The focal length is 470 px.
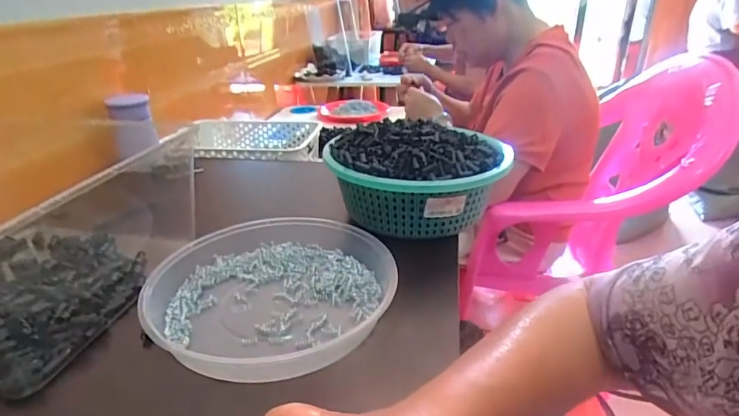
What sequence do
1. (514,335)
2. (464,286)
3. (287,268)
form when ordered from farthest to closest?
1. (464,286)
2. (287,268)
3. (514,335)

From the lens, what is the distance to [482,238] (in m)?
1.04

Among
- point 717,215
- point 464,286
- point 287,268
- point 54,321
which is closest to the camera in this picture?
point 54,321

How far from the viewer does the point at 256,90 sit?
1809mm

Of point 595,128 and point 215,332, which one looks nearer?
point 215,332

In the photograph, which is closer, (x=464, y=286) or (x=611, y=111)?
(x=464, y=286)

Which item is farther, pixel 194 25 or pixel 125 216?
pixel 194 25

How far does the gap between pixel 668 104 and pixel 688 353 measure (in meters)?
1.08

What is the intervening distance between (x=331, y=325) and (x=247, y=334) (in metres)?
0.08

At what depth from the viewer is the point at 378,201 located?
55.2 cm

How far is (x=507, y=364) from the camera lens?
0.889ft

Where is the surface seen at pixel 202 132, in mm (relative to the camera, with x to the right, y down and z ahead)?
(-412, -185, 1153)

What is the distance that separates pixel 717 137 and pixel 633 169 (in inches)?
12.56

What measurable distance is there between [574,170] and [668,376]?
0.82 metres

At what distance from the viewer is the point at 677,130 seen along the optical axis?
3.445 ft

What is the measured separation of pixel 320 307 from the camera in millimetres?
459

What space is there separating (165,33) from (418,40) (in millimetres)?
1551

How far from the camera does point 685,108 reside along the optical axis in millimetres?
1047

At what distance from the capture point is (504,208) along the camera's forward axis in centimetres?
94.7

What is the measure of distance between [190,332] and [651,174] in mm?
1115

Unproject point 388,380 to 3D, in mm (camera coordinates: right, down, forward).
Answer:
(17, 154, 419)

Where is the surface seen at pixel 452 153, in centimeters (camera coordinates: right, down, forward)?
(9.9, -6.5, 55.6)

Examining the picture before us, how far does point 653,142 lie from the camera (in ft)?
3.74
